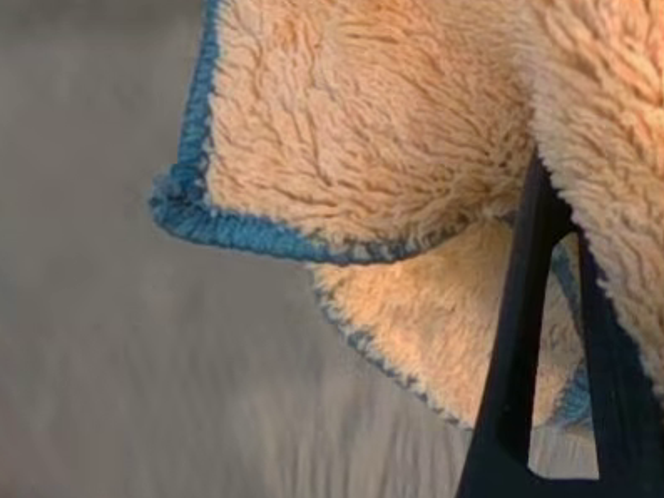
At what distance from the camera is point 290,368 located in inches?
11.10

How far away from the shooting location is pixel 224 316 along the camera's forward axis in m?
0.268

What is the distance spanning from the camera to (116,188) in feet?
0.788

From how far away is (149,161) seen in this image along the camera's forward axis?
0.236 meters

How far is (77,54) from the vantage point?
21.8cm

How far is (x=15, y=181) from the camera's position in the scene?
0.238 metres

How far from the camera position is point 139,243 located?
9.89 inches

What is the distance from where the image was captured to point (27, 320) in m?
0.267

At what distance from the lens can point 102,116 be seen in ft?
0.748
